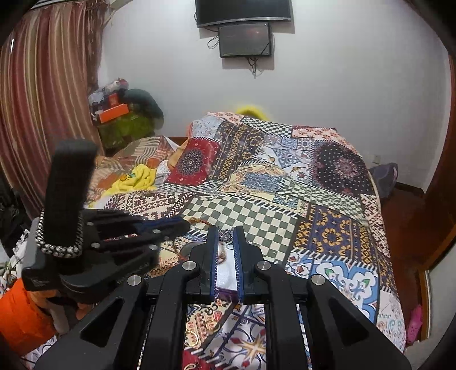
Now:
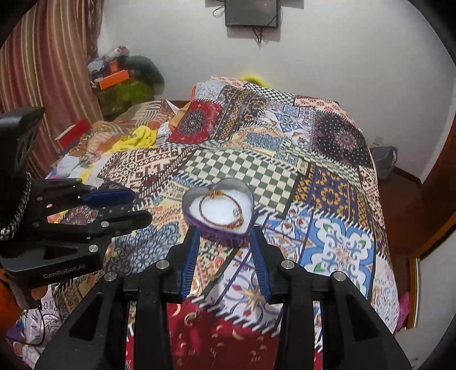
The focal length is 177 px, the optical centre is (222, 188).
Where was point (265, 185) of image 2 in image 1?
[264, 233]
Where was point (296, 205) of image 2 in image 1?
[297, 252]
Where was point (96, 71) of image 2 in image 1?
[96, 104]
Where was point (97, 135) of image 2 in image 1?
[97, 171]
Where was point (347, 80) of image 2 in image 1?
[343, 102]
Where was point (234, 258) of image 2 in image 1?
[232, 312]
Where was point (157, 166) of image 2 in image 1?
[155, 214]
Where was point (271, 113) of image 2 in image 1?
[269, 149]
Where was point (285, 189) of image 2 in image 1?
[285, 235]
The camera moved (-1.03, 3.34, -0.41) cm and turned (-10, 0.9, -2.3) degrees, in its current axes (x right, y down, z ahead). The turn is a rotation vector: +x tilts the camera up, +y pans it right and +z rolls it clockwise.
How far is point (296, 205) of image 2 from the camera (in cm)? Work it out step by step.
In image 1: (297, 252)
Lens distortion: too large to triangulate
Depth ≈ 27.3 cm
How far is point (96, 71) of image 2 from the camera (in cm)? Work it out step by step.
In image 1: (96, 104)
Lens distortion: too large to triangulate
Depth ≈ 113.2 cm
